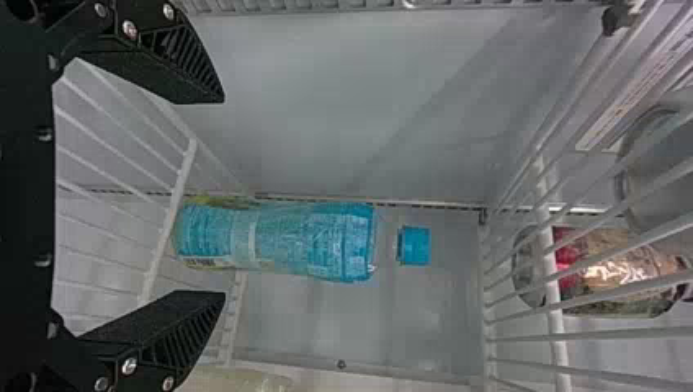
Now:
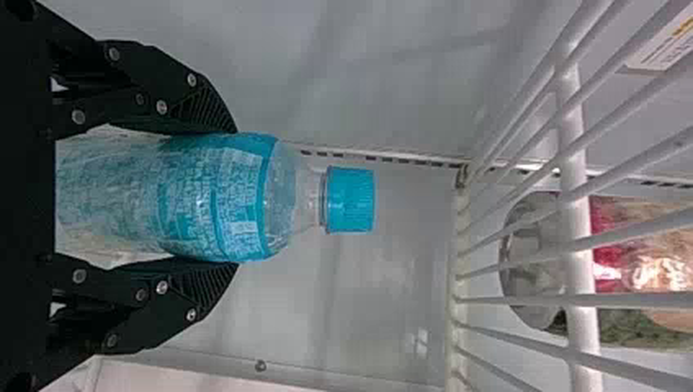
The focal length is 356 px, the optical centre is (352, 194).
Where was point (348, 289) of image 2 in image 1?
[404, 303]
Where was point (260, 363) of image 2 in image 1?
[340, 362]
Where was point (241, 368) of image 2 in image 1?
[327, 365]
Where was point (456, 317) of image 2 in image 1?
[487, 318]
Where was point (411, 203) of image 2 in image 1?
[446, 238]
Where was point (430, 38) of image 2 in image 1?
[460, 139]
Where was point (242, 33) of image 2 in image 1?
[349, 139]
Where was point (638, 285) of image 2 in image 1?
[587, 275]
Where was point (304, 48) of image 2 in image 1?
[384, 145]
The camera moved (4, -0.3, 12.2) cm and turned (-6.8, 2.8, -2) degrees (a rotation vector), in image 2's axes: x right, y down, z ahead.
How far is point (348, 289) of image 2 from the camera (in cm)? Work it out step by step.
Match in image 1: (404, 303)
Lens distortion: small
With the camera's turn undone = (404, 303) rotated by (6.8, -2.8, 2) degrees = (382, 259)
Shift in x = 382 - 348 = 34 px
Pixels from centre = 382 - 352 = 30 px
Depth = (focal length * move right - pixels from centre * move ahead) / shift = (356 * 4 - 30 * 12.2) / 34 = (1424 - 366) / 34 = 1058 / 34 = 31.1 cm
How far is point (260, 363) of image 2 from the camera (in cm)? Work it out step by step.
Match in image 1: (340, 362)
Lens distortion: small
With the camera's turn undone = (340, 362) rotated by (6.8, -2.8, 2) degrees = (319, 313)
Shift in x = 319 - 260 = 59 px
Pixels from centre = 319 - 352 = -33 px
Depth = (focal length * move right - pixels from centre * move ahead) / shift = (356 * 4 - (-33) * 12.2) / 59 = (1424 - (-402.6)) / 59 = 1826.6 / 59 = 31.0 cm
